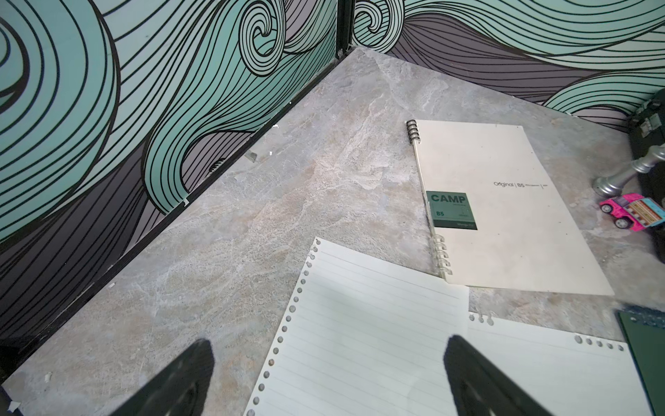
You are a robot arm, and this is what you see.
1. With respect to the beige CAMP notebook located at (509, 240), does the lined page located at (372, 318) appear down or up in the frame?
down
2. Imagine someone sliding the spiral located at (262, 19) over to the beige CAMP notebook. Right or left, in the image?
right
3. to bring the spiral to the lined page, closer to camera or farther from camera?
closer
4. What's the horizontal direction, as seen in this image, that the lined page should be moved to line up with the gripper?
left
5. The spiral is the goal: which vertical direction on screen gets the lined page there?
up
